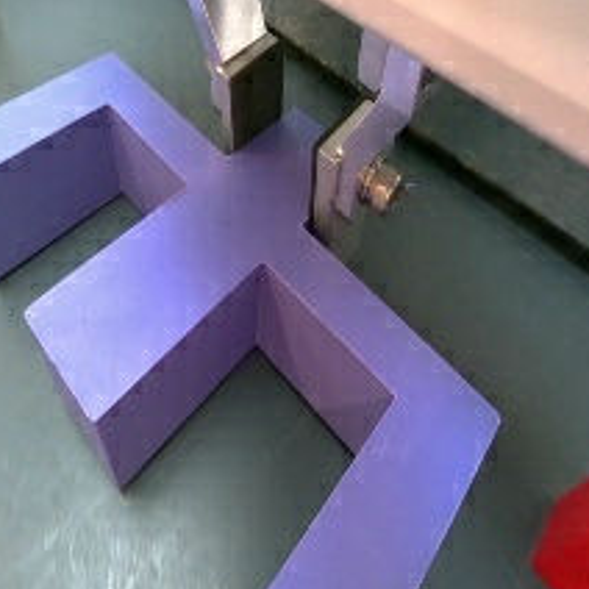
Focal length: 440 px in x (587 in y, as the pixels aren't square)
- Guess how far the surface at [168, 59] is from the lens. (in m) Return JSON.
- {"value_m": 0.208}
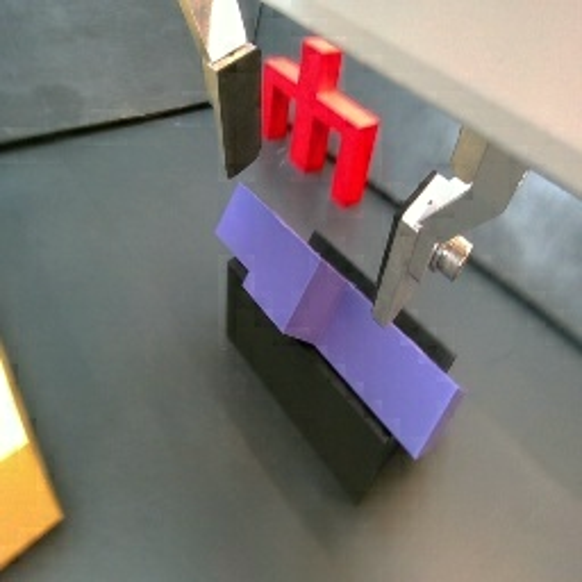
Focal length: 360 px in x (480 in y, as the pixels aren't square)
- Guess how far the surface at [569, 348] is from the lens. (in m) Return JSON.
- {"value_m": 0.296}
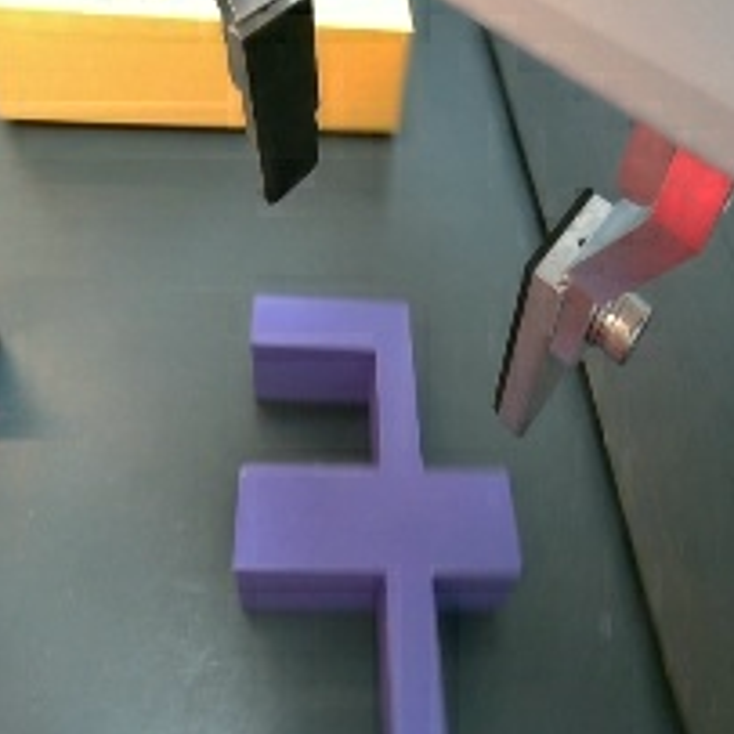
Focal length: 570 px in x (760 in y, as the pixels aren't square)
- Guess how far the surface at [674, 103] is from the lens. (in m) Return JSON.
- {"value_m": 0.063}
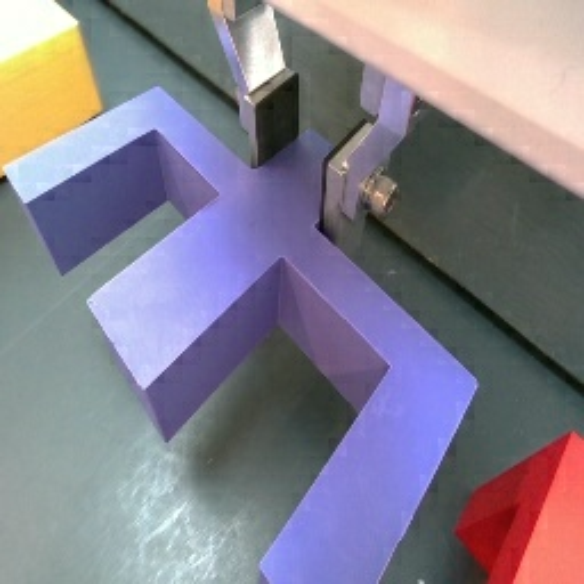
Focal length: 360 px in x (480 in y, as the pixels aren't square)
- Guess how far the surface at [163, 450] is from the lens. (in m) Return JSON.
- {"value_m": 0.171}
